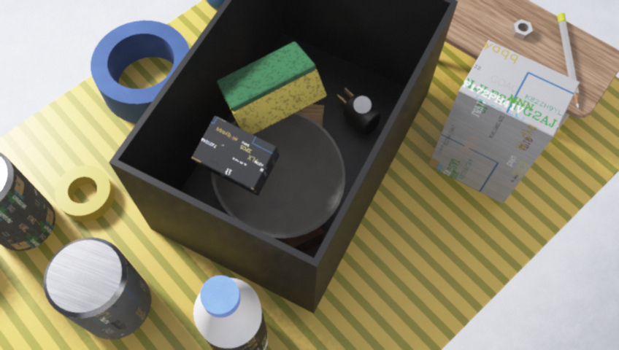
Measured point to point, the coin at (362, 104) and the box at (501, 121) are 17.6 centimetres apart.
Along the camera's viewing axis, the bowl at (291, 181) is 70.1 centimetres out.
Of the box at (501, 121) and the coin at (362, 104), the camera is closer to the box.
